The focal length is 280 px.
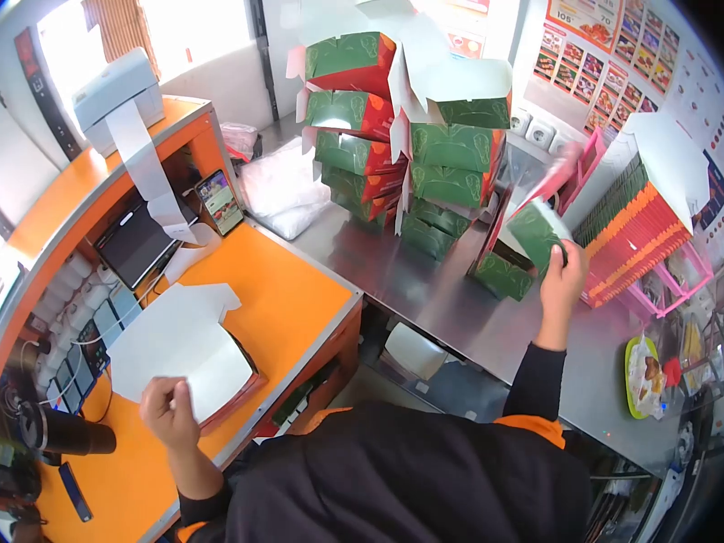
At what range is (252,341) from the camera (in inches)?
19.44

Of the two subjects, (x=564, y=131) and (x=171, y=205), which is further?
(x=564, y=131)

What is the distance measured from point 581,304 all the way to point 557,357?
0.21 metres

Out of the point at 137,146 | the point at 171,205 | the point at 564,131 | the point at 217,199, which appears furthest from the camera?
the point at 564,131

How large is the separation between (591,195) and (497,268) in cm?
34.1

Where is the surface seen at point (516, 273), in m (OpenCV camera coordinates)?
(0.290, 0.003, 0.466)

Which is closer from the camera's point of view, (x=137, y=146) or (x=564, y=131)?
(x=137, y=146)

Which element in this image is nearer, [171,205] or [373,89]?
[373,89]

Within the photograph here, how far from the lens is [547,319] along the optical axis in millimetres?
326

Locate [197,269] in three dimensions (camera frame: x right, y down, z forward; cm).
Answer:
(-38.3, -0.7, 57.1)

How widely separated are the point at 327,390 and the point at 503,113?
3.791 ft

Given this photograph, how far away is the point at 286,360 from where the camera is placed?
47.8cm

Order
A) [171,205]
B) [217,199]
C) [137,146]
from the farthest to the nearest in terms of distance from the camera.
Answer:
[217,199]
[171,205]
[137,146]

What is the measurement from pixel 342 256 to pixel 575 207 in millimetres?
660

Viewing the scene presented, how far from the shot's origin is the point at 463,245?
641 mm

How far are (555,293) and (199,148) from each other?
669 millimetres

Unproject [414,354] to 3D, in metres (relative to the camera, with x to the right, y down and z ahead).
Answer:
(0.160, 0.250, 0.807)

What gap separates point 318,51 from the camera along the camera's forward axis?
289 mm

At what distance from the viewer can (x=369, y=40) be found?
0.860ft

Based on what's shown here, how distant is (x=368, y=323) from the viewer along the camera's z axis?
1267 millimetres

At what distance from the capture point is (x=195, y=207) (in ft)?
1.93

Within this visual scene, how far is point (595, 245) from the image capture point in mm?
467

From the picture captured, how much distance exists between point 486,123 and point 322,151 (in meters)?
0.28
